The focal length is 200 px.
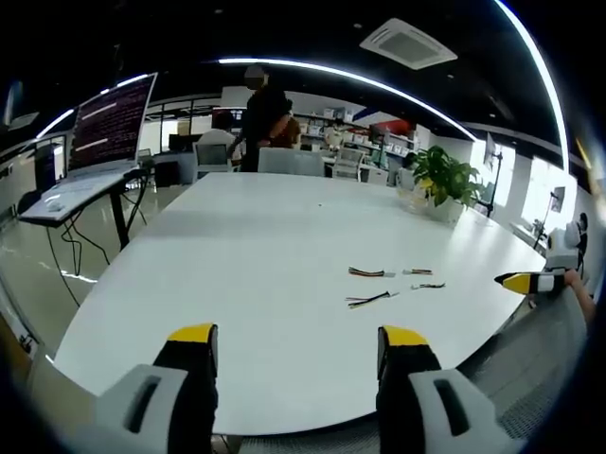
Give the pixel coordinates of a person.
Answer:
(265, 119)

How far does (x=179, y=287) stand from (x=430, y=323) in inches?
15.05

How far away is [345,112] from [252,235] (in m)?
6.02

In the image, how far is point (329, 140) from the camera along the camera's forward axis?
4.09m

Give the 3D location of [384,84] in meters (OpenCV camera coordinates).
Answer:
(1.933, -3.466, 3.277)

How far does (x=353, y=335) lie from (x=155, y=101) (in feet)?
22.16

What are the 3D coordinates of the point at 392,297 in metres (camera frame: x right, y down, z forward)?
(0.149, 0.100, 0.289)

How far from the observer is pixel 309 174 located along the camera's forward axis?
1368 mm

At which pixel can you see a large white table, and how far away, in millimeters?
[246, 265], 328 millimeters

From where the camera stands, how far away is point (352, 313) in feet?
0.83

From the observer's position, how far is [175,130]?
442.0 centimetres

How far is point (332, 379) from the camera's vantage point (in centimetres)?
16.4

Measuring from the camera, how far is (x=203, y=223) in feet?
1.48

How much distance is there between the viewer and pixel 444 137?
488.9 cm

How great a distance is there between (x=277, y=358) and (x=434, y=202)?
33.71 inches

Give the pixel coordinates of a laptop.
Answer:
[104, 132]

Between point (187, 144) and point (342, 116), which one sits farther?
point (342, 116)

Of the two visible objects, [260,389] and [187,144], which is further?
[187,144]

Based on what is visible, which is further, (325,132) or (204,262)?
(325,132)

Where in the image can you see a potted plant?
(444, 182)

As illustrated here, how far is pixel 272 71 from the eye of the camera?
12.382 ft
